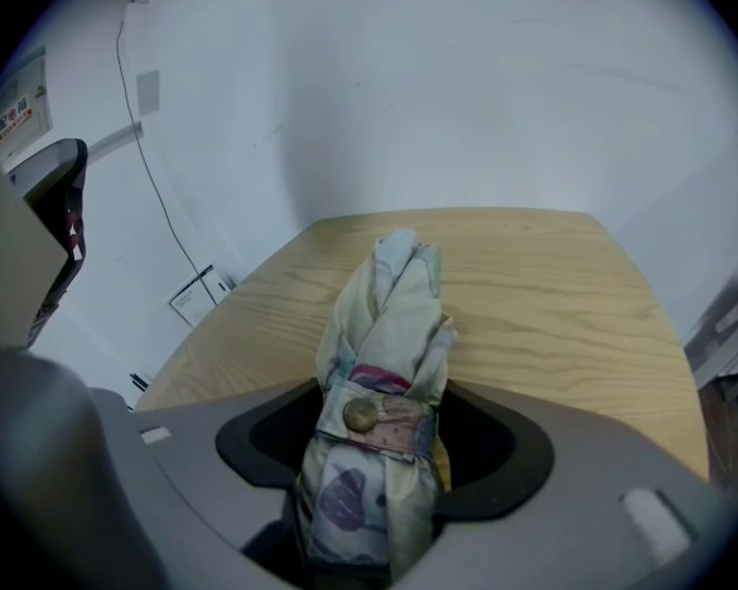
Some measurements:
The depth of pixel [268, 217] is 553 mm.
A string stretched from pixel [429, 237] to pixel [546, 324] would measure 178 mm.
Comparing pixel [333, 160] and pixel [555, 281], the more distant object is pixel [333, 160].
